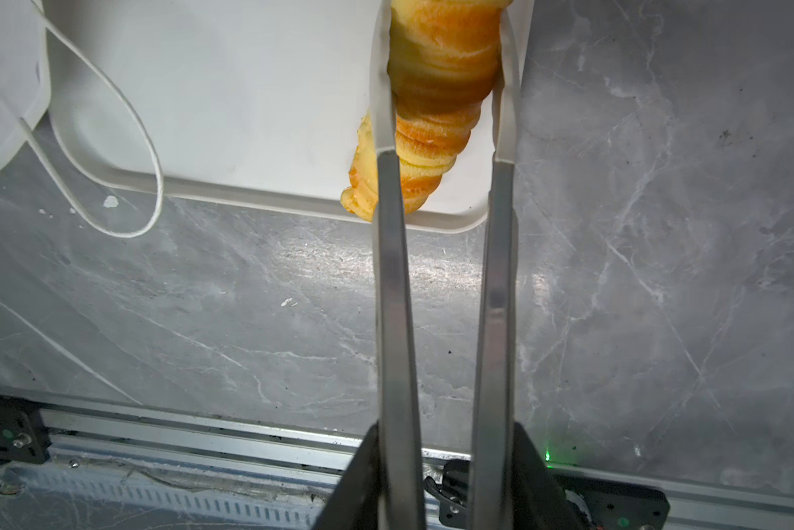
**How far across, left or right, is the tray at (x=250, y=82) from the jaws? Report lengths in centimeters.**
left by 12 cm

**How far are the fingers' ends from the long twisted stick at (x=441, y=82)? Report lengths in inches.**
4 in

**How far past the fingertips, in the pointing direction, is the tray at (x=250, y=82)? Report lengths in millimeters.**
180 mm

